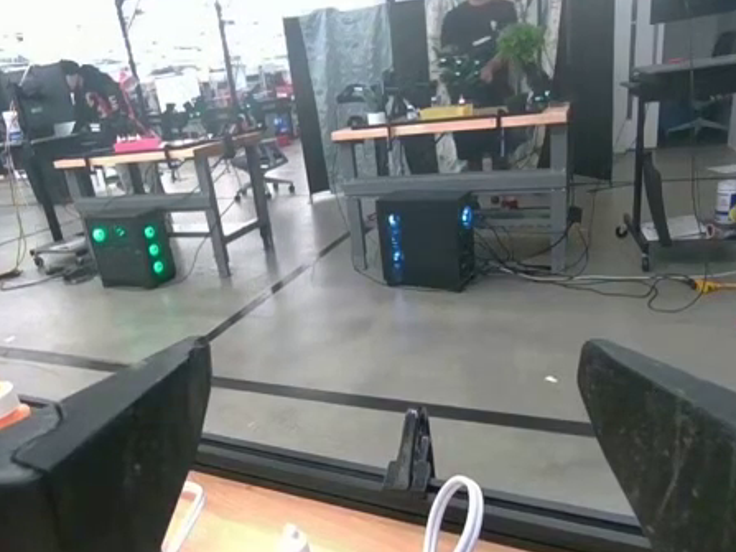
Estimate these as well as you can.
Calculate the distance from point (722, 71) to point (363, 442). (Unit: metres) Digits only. 2.43
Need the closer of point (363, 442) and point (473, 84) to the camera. point (363, 442)
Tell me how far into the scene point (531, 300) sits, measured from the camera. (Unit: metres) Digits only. 2.56
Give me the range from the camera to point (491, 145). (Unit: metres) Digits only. 2.89
